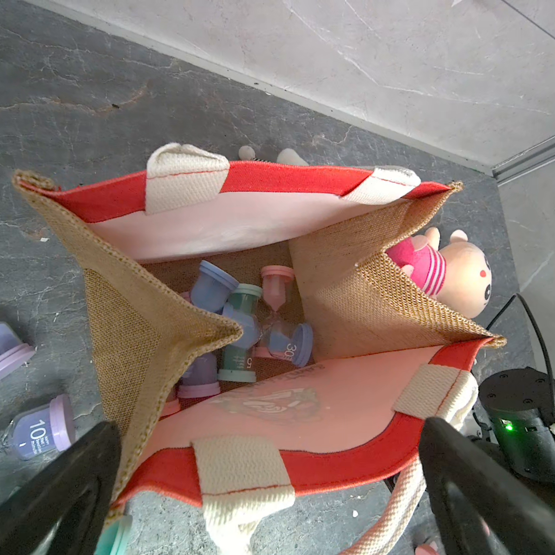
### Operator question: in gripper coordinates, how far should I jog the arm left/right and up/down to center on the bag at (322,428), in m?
Shift 0.031 metres right and 0.078 metres down.

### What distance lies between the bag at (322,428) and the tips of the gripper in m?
It measures 0.105 metres.

